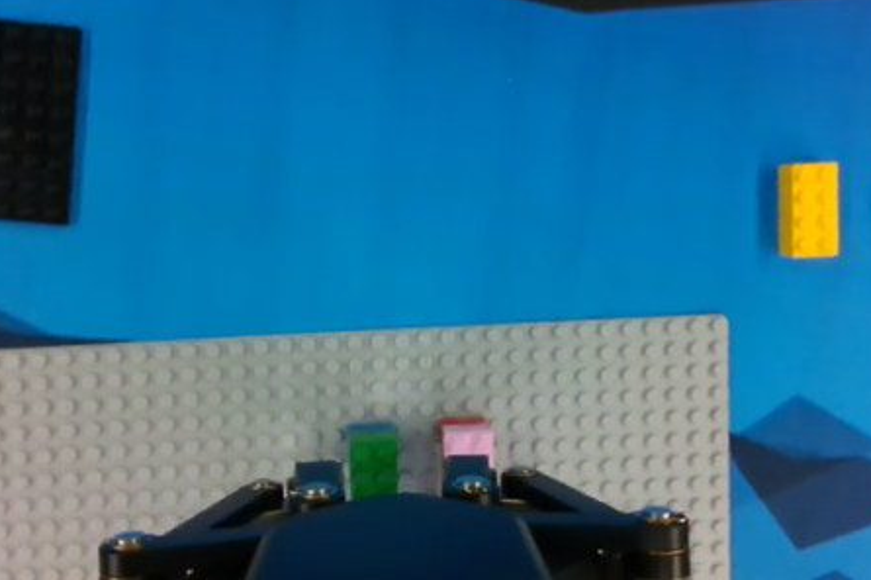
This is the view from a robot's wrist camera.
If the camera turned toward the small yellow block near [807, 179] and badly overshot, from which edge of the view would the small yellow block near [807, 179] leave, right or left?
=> Left
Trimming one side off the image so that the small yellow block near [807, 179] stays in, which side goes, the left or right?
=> Left
